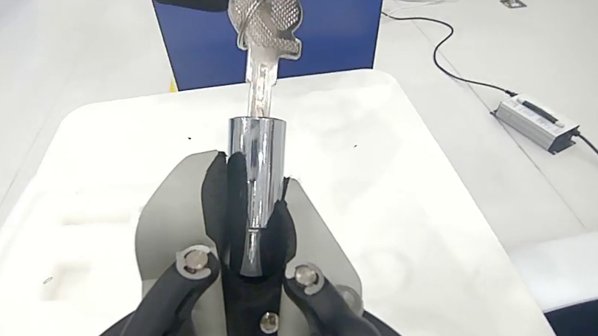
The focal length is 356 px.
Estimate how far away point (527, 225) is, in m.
1.080
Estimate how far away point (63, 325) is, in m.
0.335
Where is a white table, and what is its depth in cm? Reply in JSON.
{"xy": [429, 205], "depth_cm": 42.4}
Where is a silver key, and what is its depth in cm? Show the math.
Location: (265, 20)
Opposite edges: (237, 39), (298, 39)
Span in the image = 298 - 237 = 61 px
Real span ≈ 2.1 cm
Distance = focal length * real span / span in the image = 356 * 2.1 / 61 = 12.3 cm
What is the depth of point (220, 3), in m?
0.148
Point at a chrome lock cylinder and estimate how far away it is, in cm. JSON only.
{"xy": [257, 158], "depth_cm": 11.3}
